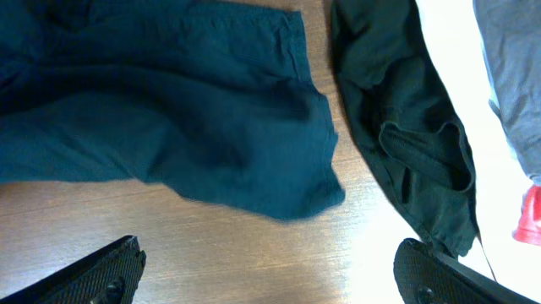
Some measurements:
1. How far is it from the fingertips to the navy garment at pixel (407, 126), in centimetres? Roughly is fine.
23 cm
